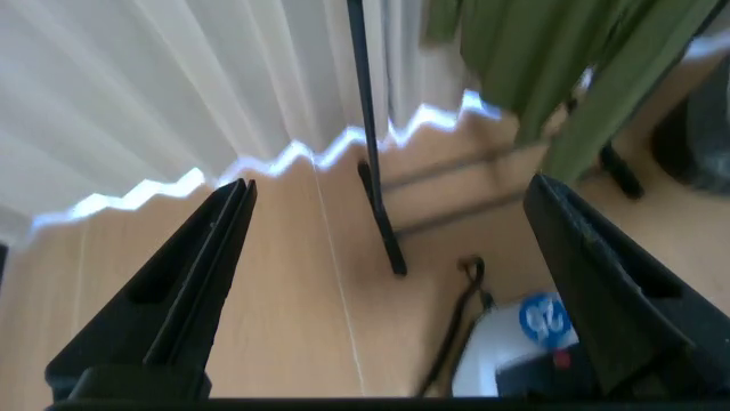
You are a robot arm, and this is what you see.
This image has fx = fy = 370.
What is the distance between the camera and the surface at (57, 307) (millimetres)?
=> 1175 millimetres.
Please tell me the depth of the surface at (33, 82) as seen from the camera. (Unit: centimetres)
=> 79.9 centimetres.
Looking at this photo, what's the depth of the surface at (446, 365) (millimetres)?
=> 981 millimetres.
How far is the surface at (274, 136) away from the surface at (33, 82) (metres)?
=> 0.566 metres.
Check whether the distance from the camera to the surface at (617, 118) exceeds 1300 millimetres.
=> No.
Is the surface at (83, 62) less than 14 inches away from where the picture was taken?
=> No.
